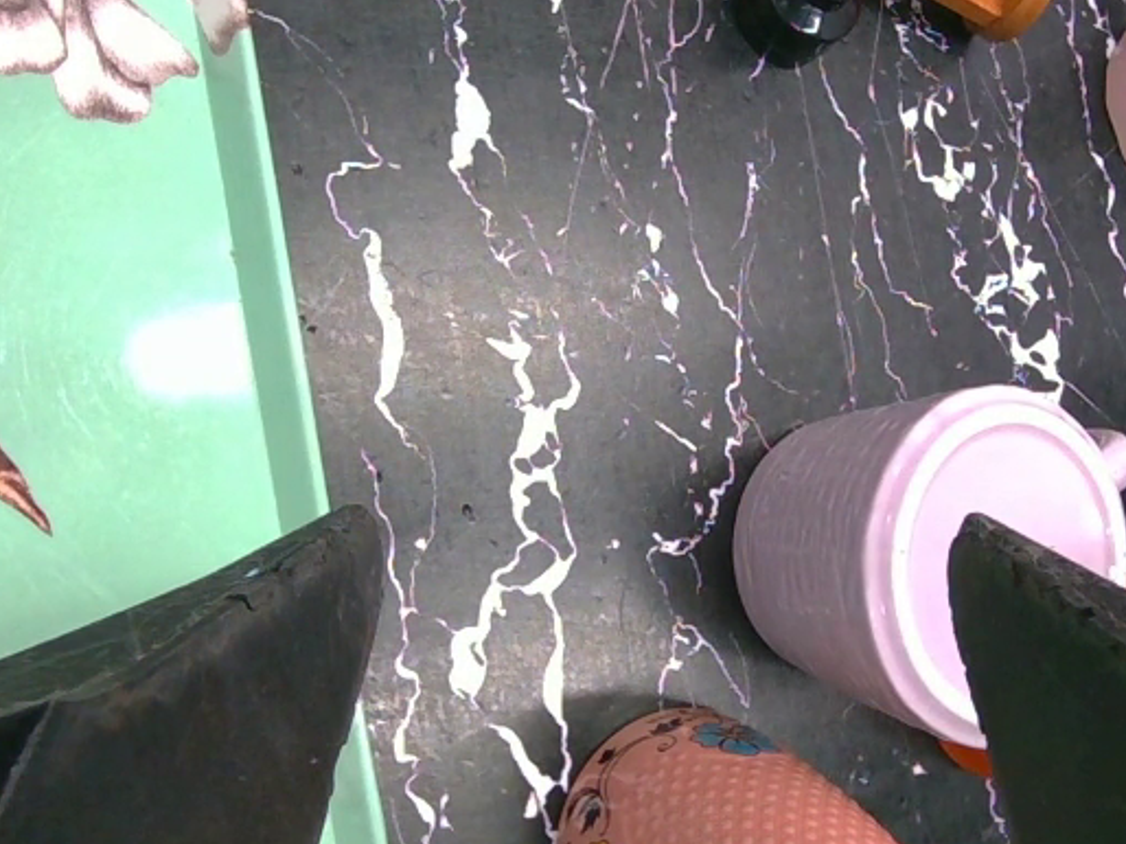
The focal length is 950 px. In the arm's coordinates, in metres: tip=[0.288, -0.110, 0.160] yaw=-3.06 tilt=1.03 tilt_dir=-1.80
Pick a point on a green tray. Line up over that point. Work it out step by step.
Green tray: at (27, 222)
Spot straight below the gripper: (440, 512)
Error right in the image ≈ -0.105 m
Error up in the image ≈ 0.073 m
Image right, in the arm's axes = (cos(yaw), sin(yaw)) = (cos(-3.06), sin(-3.06)) = (-0.997, -0.082)
Image up, in the arm's axes = (-sin(yaw), cos(yaw)) = (0.082, -0.997)
Move = error right × image right + error up × image up = -0.105 × (-0.997, -0.082) + 0.073 × (0.082, -0.997) = (0.111, -0.064) m
Target = tip + move = (0.288, -0.110) + (0.111, -0.064) = (0.399, -0.174) m
Length of the move = √(0.111² + (-0.064)²) = 0.128 m
Lined up before moving (within 0.02 m)? 0.128 ≥ 0.02, so no
